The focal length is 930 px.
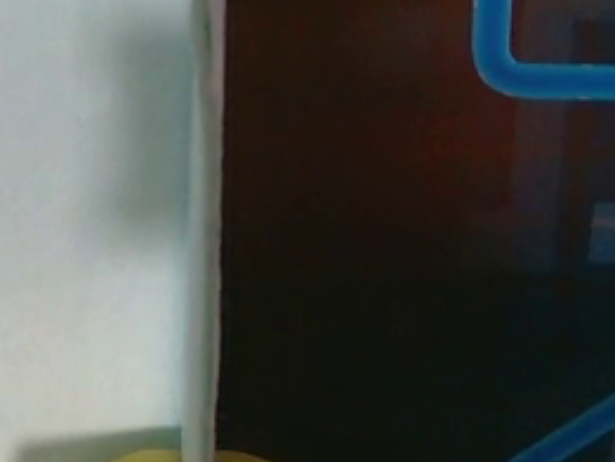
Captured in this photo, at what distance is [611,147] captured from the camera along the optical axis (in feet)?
1.580

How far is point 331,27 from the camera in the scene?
47.1cm

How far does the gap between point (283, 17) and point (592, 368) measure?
254 mm

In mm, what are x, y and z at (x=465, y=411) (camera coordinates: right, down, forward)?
(88, 102, 553)

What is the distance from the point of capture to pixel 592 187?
49.1 cm

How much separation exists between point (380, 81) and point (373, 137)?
0.031 metres

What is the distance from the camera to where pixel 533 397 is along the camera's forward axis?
1.786ft

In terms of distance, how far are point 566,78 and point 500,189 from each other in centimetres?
6.6

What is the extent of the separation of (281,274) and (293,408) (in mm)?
89

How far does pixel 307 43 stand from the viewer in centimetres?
47.6

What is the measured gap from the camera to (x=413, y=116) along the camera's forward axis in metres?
0.486

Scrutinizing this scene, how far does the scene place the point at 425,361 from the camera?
0.544 m

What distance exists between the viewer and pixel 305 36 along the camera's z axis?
47.4 centimetres

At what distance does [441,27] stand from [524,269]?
0.139 metres

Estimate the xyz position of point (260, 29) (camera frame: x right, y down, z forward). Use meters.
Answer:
(-0.025, -0.105, 0.476)

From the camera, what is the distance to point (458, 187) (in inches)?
19.64

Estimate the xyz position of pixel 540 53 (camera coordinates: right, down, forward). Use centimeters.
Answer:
(11.3, -8.8, 46.6)
